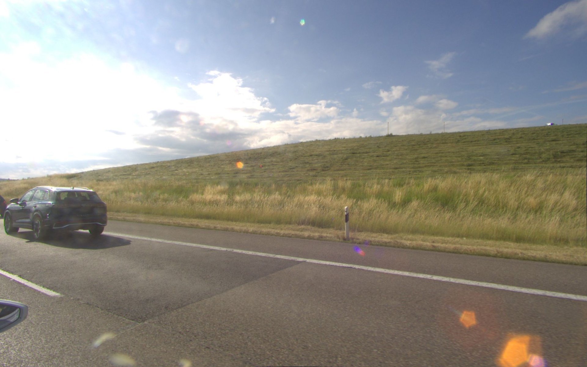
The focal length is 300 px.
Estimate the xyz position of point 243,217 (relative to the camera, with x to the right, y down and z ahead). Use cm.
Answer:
(-264, 147, 1586)

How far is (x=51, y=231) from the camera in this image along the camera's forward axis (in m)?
9.20

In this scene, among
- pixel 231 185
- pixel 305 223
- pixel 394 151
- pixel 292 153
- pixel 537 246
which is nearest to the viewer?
pixel 537 246

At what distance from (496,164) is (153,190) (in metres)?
35.6

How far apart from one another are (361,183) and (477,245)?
53.0ft

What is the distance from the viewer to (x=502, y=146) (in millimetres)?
41300

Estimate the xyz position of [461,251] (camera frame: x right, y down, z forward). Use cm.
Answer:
(433, 155, 776)

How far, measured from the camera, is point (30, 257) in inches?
266

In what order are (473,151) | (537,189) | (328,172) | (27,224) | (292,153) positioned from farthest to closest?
(292,153)
(473,151)
(328,172)
(537,189)
(27,224)

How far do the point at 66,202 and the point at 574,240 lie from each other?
15374 mm

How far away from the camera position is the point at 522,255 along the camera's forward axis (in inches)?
279

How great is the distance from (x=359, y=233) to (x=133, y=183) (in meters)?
42.1

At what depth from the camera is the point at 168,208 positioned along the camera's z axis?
762 inches

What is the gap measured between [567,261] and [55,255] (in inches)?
455

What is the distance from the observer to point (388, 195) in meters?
20.2

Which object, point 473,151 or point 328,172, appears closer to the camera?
point 328,172

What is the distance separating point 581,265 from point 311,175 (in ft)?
97.2

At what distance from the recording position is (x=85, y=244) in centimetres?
851

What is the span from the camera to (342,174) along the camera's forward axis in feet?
113

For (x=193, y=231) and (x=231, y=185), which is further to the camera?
(x=231, y=185)

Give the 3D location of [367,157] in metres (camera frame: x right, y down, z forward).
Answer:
(11.37, -4.81, 46.73)

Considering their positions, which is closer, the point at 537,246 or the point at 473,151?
the point at 537,246

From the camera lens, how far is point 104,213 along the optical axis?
1003 centimetres
